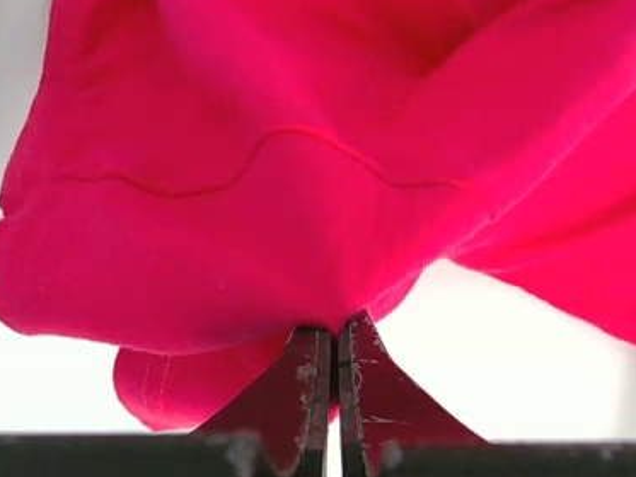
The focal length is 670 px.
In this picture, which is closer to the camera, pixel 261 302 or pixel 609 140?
pixel 261 302

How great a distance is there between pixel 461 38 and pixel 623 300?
0.229m

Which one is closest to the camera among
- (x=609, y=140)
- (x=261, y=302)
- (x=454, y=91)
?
(x=261, y=302)

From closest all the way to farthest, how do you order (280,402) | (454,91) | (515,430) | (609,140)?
(280,402), (454,91), (609,140), (515,430)

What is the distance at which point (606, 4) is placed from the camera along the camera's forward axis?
33.0 centimetres

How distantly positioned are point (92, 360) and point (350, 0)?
0.659 feet

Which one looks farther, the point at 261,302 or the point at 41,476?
the point at 261,302

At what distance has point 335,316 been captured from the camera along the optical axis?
0.437 ft

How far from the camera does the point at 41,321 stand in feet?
0.574

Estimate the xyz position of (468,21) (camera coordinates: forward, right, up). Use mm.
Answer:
(323, 74, 106)

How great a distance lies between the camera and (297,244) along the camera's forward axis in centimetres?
16.6

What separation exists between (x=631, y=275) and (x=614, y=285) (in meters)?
0.014

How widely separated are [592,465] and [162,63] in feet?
0.775

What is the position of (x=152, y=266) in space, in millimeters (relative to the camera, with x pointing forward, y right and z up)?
(173, -42, -7)

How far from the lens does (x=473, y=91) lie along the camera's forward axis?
28.5cm

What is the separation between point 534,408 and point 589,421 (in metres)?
0.059

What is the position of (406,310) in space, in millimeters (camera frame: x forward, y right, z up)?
(376, 50, -41)

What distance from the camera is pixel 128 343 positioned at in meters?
0.164

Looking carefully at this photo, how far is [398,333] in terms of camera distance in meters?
0.376

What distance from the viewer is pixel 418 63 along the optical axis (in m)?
0.312

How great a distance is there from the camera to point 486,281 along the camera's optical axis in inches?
15.68

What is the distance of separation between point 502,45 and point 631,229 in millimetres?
176

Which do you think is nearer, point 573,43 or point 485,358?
point 573,43
